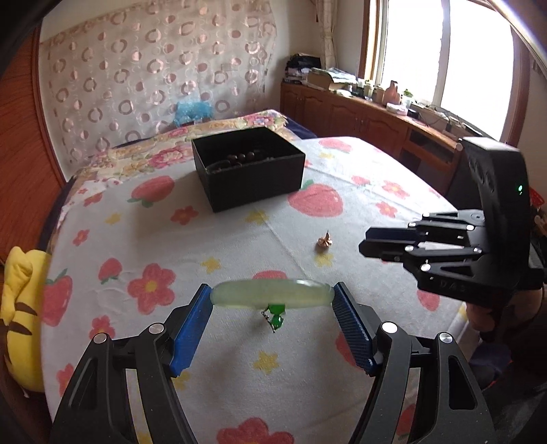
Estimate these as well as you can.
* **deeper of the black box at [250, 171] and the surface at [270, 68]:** surface at [270, 68]
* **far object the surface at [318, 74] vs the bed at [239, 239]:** surface at [318, 74]
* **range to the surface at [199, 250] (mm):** 215
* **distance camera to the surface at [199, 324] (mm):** 88
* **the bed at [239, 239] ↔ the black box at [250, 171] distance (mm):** 79
